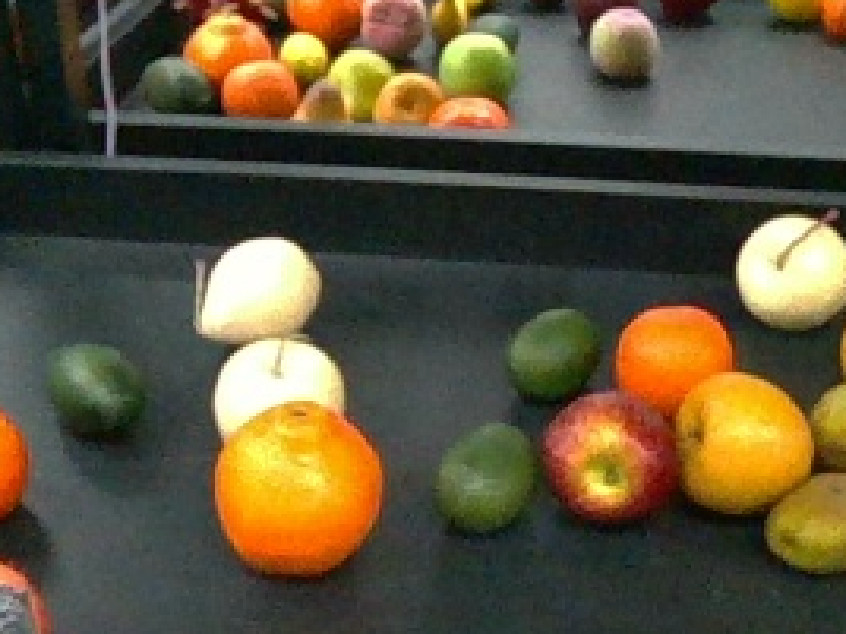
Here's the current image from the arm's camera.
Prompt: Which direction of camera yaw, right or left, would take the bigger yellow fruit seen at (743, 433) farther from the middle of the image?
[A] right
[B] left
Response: B

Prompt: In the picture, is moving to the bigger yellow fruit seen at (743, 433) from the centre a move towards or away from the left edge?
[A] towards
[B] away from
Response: B

